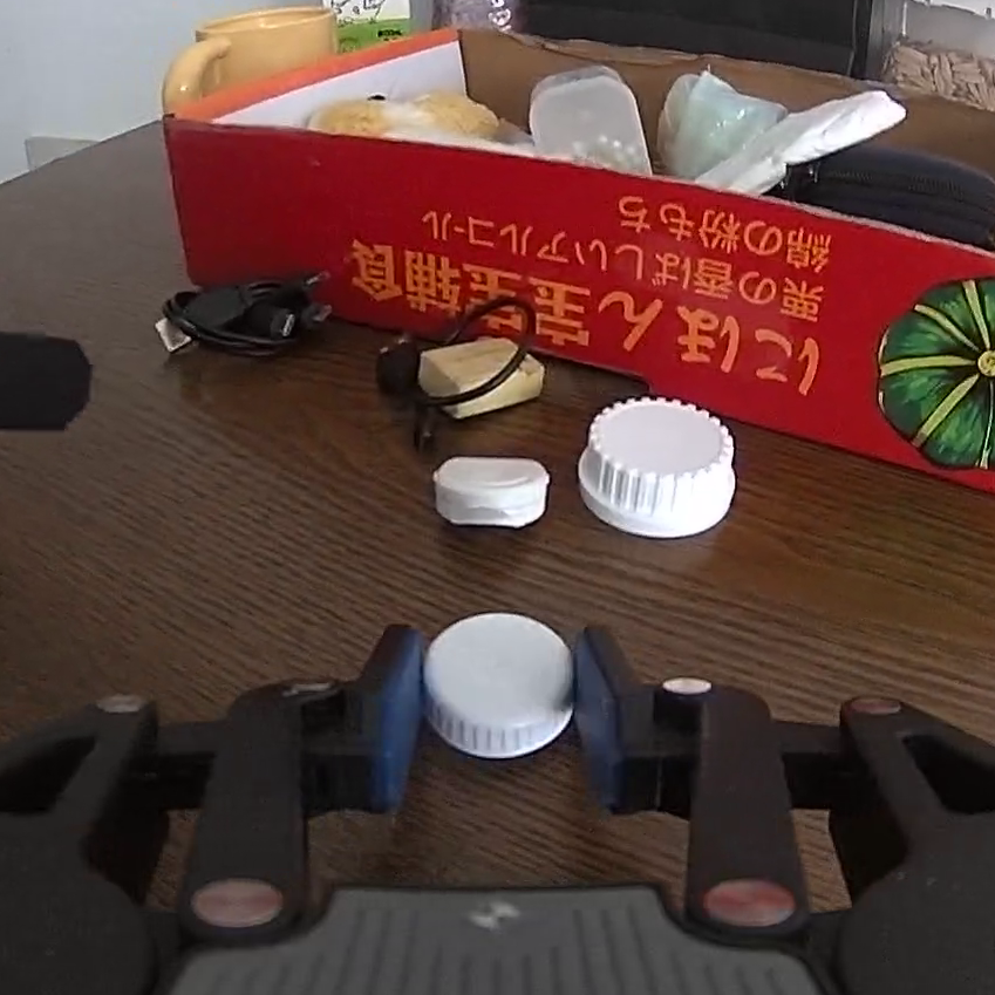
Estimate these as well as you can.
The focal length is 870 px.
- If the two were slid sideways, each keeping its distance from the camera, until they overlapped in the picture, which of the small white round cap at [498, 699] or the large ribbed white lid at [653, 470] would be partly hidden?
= the large ribbed white lid
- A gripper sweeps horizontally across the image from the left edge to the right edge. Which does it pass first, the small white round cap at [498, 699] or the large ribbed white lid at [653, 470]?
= the small white round cap
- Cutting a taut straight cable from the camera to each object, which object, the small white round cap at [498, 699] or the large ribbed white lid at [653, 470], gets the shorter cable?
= the small white round cap
